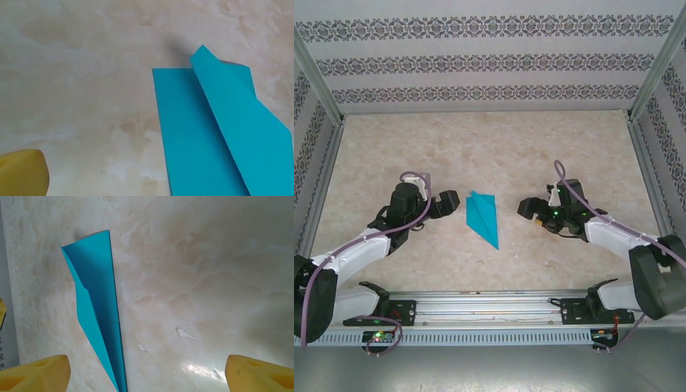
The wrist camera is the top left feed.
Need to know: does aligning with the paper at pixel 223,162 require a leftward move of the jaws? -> Nope
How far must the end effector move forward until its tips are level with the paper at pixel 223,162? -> About 10.2 centimetres
